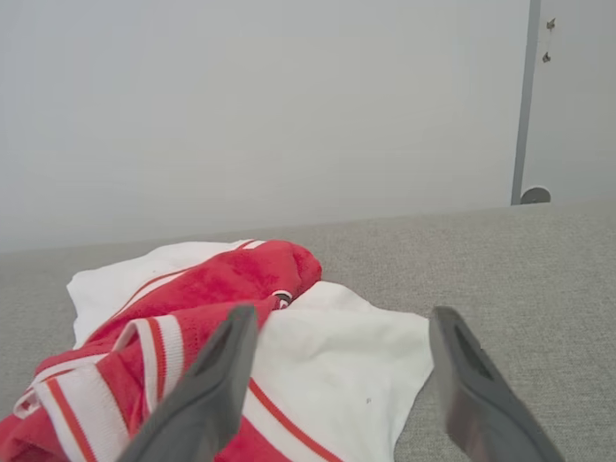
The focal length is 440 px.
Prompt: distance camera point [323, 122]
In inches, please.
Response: 22.2 in.

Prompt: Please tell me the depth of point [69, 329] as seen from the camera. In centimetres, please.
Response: 32.2 cm.

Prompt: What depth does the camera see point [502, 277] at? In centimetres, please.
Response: 29.4 cm.

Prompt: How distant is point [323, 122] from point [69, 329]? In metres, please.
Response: 0.372 m.

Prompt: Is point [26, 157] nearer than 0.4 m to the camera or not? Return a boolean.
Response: False

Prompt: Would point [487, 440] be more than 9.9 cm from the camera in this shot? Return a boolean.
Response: False

